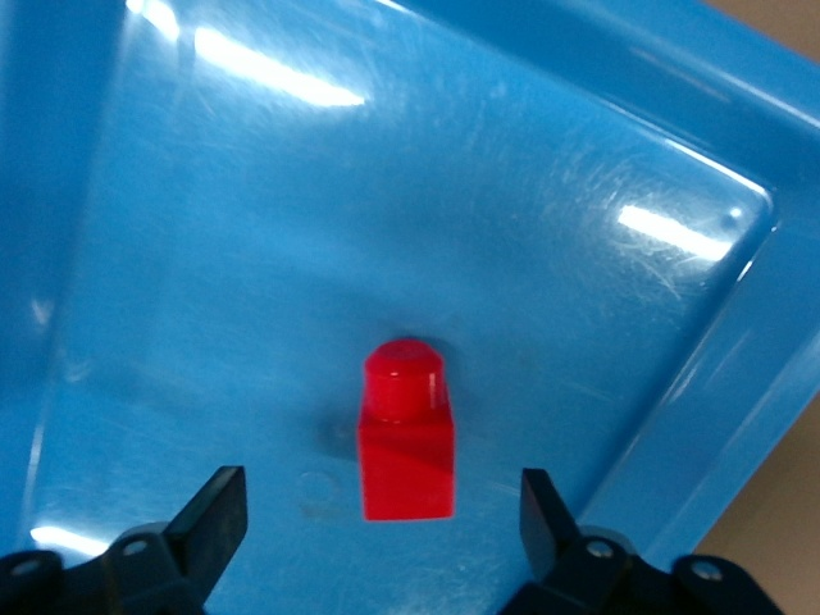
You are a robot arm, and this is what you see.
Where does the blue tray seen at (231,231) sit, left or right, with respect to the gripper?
left
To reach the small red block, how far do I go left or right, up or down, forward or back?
right 0.3 inches; up 1.0 inches; back 0.4 inches
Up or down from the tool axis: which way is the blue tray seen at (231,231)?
up
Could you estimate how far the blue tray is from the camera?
6.4 inches
